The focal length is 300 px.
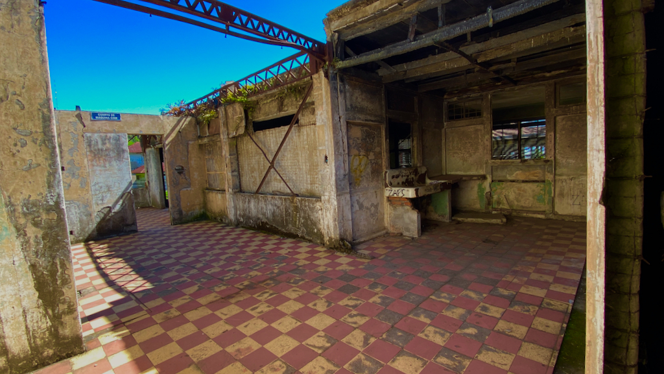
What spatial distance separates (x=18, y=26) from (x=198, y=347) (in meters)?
3.66

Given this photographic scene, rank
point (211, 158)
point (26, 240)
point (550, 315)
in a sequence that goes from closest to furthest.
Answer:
point (26, 240), point (550, 315), point (211, 158)

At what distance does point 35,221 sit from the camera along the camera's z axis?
297 cm

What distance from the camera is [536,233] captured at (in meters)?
6.66

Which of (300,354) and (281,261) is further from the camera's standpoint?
(281,261)

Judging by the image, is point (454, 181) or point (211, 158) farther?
point (211, 158)

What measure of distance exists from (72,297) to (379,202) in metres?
5.67

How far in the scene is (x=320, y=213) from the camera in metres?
6.68

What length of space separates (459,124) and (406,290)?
6.59 meters

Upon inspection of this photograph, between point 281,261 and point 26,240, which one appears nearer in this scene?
point 26,240

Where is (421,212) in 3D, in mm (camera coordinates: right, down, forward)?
(2436, 691, 8172)

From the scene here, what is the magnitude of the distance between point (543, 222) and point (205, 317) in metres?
7.93

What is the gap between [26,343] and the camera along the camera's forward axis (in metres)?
2.94

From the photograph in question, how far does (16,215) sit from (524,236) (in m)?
8.10

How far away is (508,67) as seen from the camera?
690 centimetres

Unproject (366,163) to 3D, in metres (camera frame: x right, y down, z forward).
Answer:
(0.79, -0.55, 6.90)

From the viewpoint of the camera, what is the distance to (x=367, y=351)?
2986 mm

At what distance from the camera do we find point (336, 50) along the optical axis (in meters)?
6.12

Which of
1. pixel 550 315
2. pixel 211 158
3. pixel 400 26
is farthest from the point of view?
pixel 211 158

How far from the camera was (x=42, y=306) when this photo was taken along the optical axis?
9.85 ft

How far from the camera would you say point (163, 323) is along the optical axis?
3.76 metres

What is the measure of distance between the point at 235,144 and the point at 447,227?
6.55 m

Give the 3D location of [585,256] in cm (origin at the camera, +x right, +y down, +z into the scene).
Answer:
(443, 121, 523)
